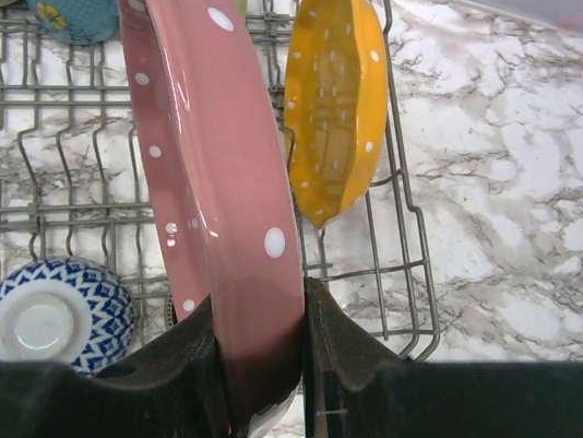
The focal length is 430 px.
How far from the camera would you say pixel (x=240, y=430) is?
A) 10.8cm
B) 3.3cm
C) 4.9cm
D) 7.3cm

A

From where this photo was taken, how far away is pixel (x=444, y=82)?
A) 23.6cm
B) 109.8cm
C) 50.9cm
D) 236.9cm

C

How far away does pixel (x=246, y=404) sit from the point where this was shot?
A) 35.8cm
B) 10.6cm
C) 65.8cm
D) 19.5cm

B

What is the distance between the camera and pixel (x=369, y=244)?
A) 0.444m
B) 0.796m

A

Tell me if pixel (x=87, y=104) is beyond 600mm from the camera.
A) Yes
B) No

B

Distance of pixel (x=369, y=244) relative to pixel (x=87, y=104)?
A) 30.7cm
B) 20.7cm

A

